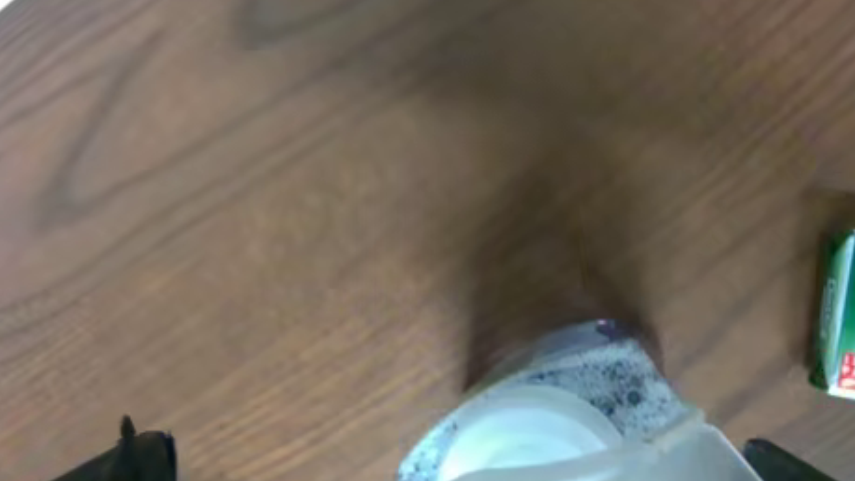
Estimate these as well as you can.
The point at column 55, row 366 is 0.0 centimeters above the tabletop.
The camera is 24.6 centimeters above the tabletop.
